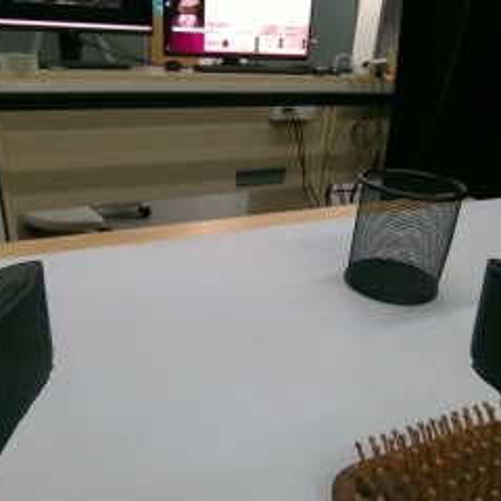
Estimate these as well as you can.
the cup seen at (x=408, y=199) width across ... 0.077 metres
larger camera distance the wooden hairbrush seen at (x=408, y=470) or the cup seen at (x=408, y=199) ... the cup
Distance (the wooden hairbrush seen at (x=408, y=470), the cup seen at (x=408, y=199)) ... 0.209 metres
